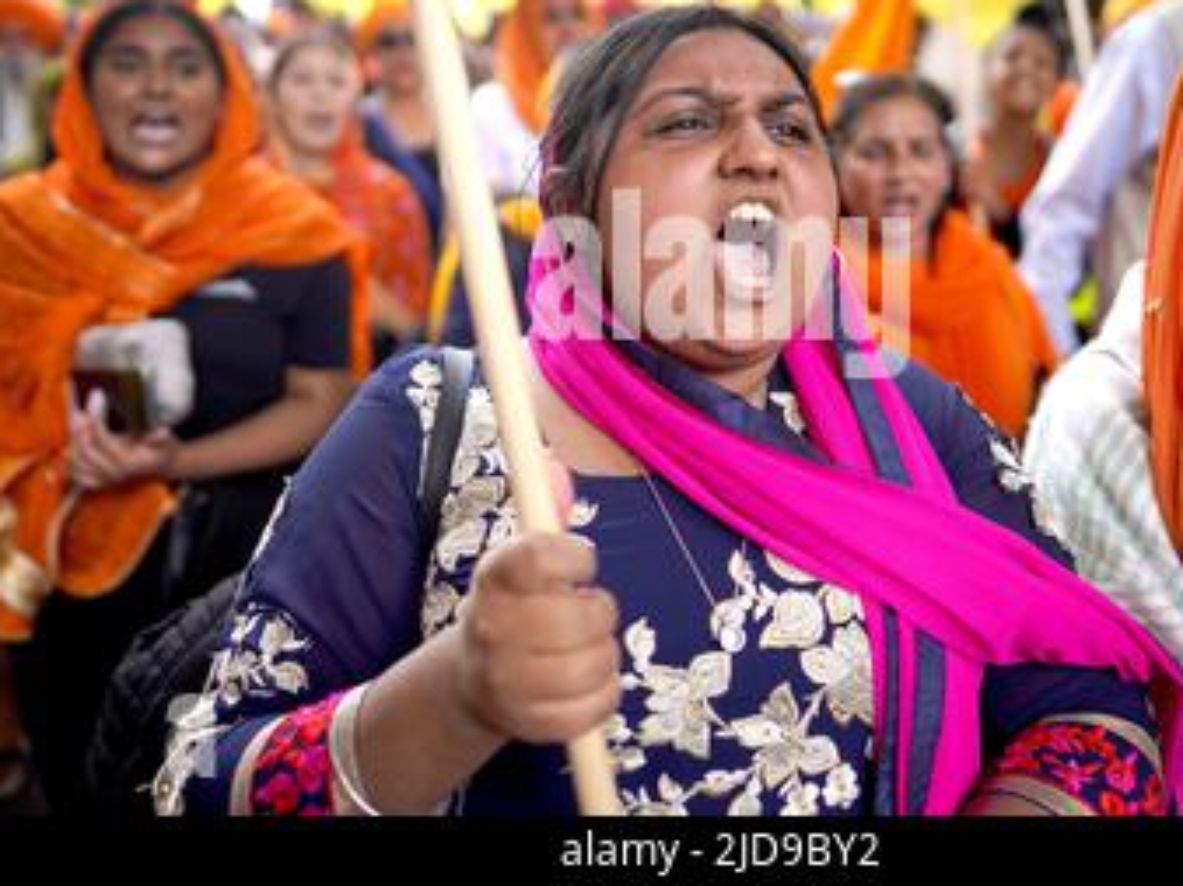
Depth reading at the white top at (1142, 555) in mm?
Answer: 1364
I want to know how far the blue floral kurta at (684, 632) is from the camera. I need it in mm.
Answer: 1139
